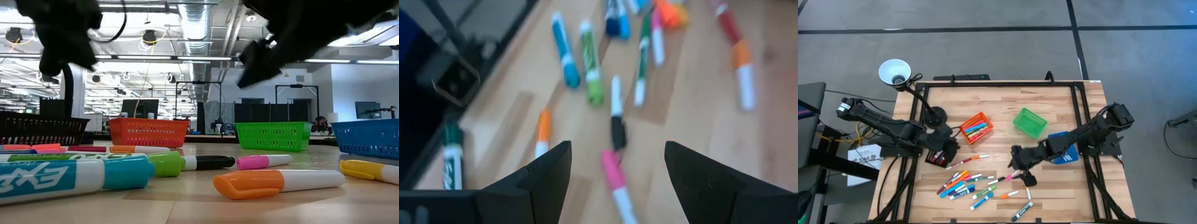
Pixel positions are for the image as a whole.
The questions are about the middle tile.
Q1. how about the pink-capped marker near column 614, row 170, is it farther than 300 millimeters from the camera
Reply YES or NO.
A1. NO

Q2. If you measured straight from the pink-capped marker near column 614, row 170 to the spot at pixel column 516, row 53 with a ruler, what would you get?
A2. 206 millimeters

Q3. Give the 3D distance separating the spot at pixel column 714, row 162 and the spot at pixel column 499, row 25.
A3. 341 millimeters

